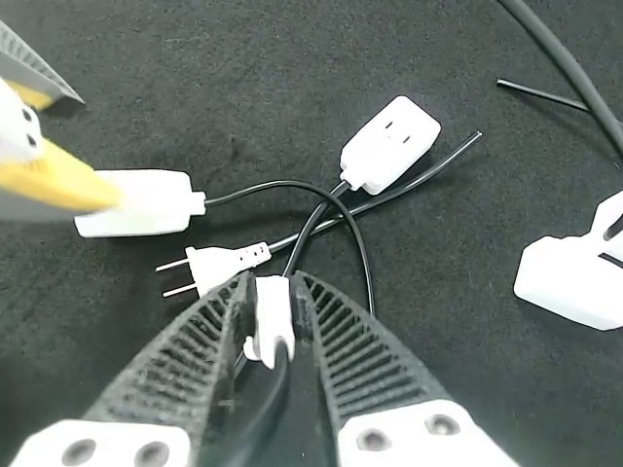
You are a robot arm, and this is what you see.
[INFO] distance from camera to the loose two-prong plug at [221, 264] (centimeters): 20.4
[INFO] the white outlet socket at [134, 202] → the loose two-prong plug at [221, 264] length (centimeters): 4.6
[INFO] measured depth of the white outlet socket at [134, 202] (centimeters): 19.0
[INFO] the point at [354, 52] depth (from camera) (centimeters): 26.9
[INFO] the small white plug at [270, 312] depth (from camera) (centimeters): 12.9
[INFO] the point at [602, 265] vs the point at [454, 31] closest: point at [602, 265]
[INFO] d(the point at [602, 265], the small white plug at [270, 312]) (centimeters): 16.5
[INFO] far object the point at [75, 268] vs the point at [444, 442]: point at [75, 268]
